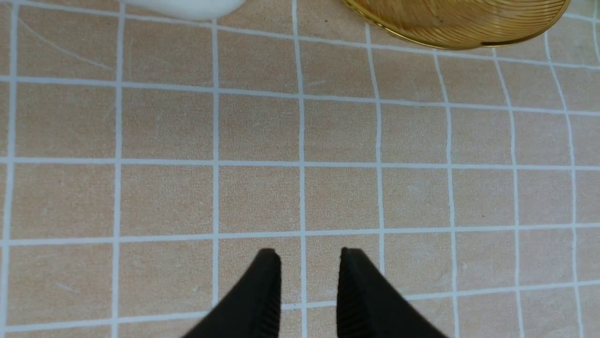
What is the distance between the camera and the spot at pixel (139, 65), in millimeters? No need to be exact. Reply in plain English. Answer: I'd say 231 mm.
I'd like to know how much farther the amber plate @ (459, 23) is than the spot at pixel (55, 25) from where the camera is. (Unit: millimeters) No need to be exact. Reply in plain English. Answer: By about 69 mm.
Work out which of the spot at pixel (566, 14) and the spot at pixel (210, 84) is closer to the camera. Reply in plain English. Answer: The spot at pixel (210, 84) sits closer.
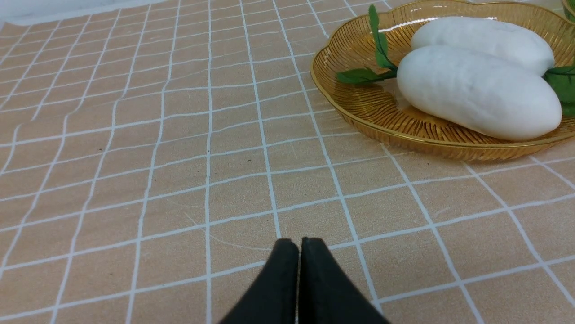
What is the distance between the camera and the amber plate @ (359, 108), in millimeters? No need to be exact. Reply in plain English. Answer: I'd say 370 mm.
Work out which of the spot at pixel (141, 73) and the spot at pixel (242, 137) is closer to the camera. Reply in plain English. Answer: The spot at pixel (242, 137) sits closer.
